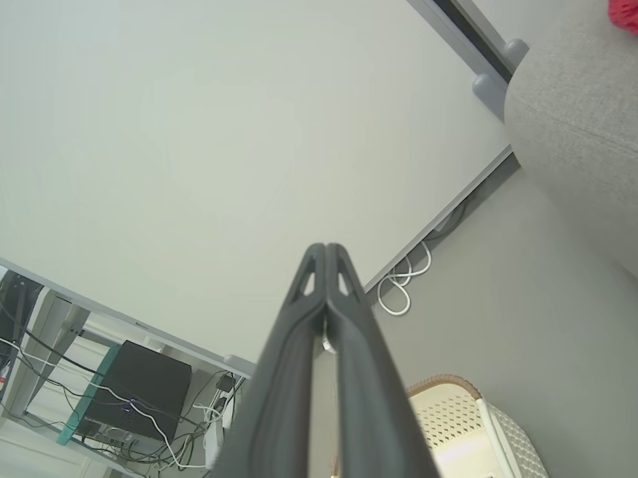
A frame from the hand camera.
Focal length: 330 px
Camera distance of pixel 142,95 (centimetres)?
60.6 cm
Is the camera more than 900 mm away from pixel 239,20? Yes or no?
no
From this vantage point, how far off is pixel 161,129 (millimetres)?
640 mm
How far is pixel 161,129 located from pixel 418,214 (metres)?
0.581 m
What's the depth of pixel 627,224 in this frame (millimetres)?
232 mm
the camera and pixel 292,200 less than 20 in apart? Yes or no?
no
